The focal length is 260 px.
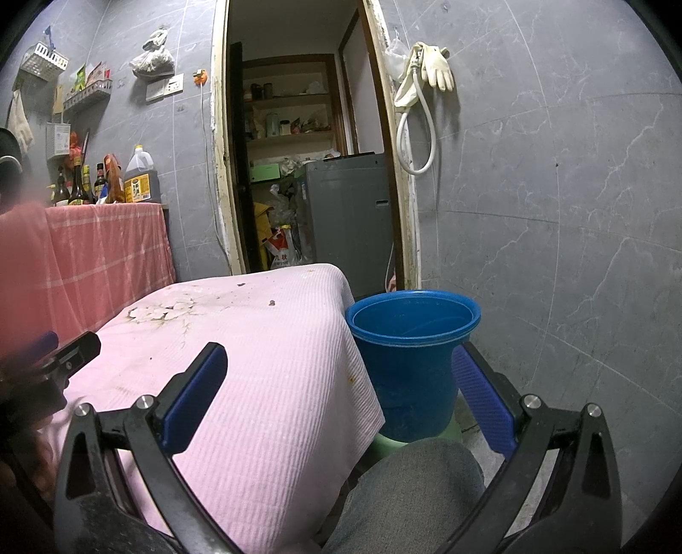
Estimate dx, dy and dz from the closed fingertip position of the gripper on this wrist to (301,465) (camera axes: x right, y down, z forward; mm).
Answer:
(-27, 109, 28)

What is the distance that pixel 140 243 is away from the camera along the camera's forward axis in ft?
1.926

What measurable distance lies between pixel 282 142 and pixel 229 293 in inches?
77.10

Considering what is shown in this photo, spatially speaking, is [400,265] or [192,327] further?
[400,265]

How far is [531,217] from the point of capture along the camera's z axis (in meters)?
0.545

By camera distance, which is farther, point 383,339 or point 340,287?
point 340,287

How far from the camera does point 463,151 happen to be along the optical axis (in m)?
0.761

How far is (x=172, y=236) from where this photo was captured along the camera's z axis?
33.07 inches

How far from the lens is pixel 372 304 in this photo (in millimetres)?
592

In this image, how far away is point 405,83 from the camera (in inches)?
29.96

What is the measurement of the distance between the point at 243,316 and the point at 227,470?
21.7cm

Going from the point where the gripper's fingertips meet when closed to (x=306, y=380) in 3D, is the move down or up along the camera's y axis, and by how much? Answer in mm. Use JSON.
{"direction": "down", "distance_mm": 63}

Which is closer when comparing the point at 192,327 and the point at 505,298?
the point at 192,327

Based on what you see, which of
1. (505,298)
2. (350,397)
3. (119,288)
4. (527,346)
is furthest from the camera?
(505,298)

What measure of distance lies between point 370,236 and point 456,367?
1321 mm

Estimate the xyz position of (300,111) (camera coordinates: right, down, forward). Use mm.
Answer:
(-316, -1423, 2010)

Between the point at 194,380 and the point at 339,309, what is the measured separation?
289 mm

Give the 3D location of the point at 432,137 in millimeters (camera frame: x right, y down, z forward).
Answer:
(361, -503, 846)

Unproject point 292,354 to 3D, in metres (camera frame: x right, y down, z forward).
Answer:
(-0.044, 0.083, 0.250)

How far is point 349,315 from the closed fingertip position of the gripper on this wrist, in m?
0.370

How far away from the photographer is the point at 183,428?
64 millimetres

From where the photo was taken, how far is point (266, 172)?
1906 millimetres

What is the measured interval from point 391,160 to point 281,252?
1.075 m

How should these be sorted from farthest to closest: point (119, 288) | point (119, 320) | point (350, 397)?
point (119, 288), point (119, 320), point (350, 397)

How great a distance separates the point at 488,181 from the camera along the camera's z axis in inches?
26.95

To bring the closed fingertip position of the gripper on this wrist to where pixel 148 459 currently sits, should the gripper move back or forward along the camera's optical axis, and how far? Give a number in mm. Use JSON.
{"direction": "back", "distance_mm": 90}

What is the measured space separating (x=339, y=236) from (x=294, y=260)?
637 millimetres
